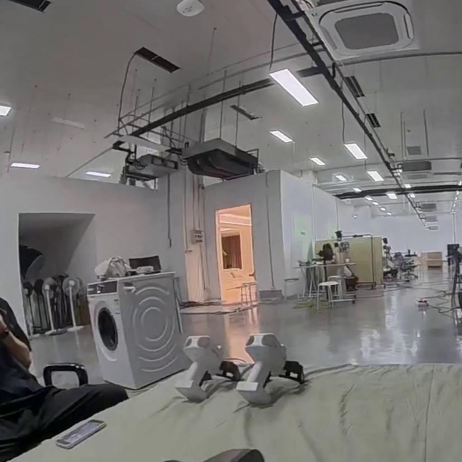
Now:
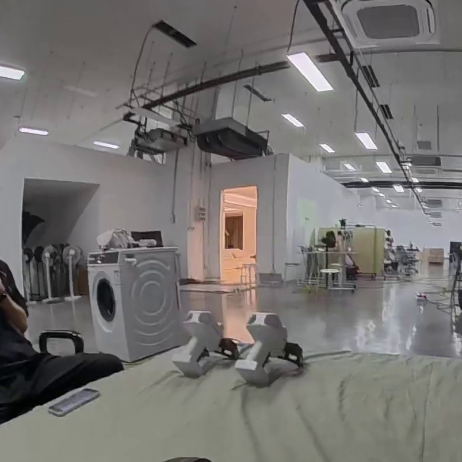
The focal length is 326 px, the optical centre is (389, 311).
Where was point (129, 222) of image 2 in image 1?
[125, 250]
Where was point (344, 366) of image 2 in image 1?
[345, 379]
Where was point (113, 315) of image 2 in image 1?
[116, 344]
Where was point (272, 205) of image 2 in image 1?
[267, 222]
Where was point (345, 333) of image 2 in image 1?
[350, 345]
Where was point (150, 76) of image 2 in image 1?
[136, 103]
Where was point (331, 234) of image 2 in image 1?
[328, 246]
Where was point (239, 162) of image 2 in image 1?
[231, 182]
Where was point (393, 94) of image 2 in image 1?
[378, 102]
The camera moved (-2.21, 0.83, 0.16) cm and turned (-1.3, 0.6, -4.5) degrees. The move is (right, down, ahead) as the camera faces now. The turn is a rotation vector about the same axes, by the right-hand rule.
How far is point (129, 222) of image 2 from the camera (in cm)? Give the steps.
In image 1: (125, 250)
Lens distortion: too large to triangulate
Estimated depth ≈ 532.1 cm
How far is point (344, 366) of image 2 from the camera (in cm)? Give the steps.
In image 1: (345, 379)
Lens distortion: small
With the camera's turn undone = (345, 379) rotated by (1.3, -0.6, 4.5) degrees = (337, 368)
Disparity in x = 337 − 344 = -7 px, too small to triangulate
Estimated depth ≈ 94.7 cm
